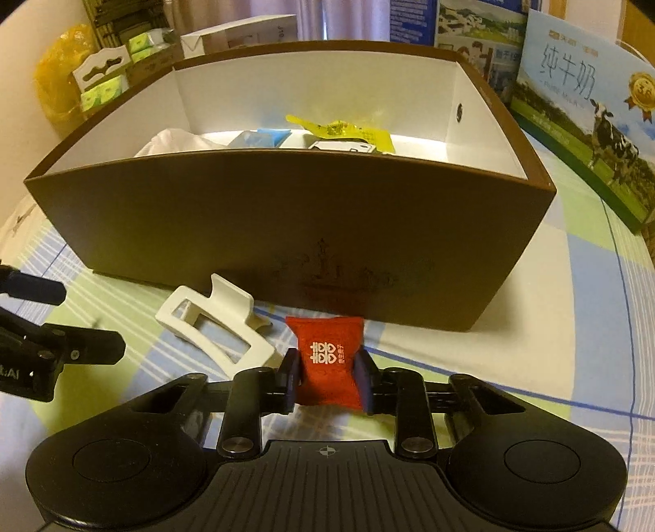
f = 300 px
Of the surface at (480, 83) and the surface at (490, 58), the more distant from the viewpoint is the surface at (490, 58).
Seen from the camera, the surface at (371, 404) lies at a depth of 9.9 cm.
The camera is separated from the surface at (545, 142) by 33.4 cm.
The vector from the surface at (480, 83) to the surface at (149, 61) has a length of 120.2 cm.
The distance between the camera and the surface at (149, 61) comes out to 77.6 cm.
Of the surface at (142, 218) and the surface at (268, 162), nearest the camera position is the surface at (268, 162).
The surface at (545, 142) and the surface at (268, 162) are 44.3 cm apart.
